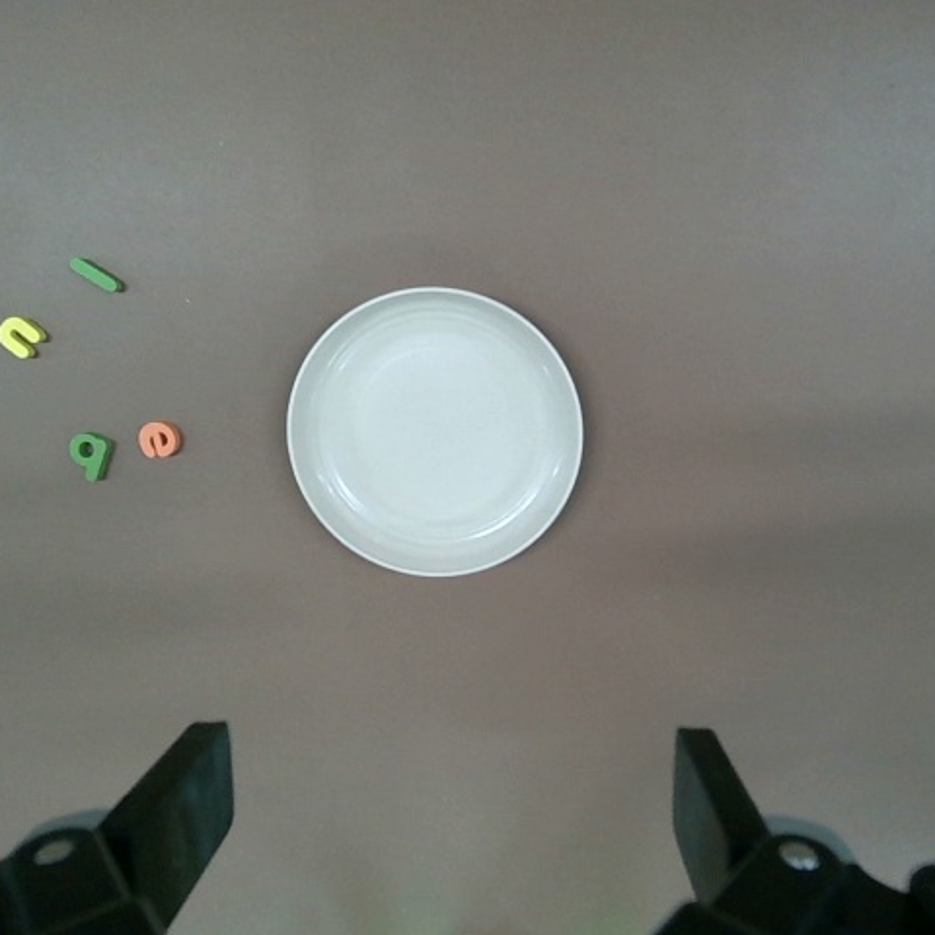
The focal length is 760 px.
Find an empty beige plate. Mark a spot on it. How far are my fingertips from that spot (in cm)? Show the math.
Where the fingertips would meet: pixel (459, 745), depth ≈ 16.4 cm
Empty beige plate: pixel (437, 433), depth ≈ 52.5 cm
Ahead = object depth - fingertip depth = 52.5 - 16.4 = 36.1 cm
Right of the fingertips ≈ -3.9 cm
Down from the fingertips ≈ -8.6 cm
Distance = sqrt(ahead^2 + right^2 + down^2) = sqrt(36.1^2 + (-3.9)^2 + (-8.6)^2) = 37.3 cm
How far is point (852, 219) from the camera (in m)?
0.497
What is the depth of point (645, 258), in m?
0.502
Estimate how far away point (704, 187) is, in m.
0.491
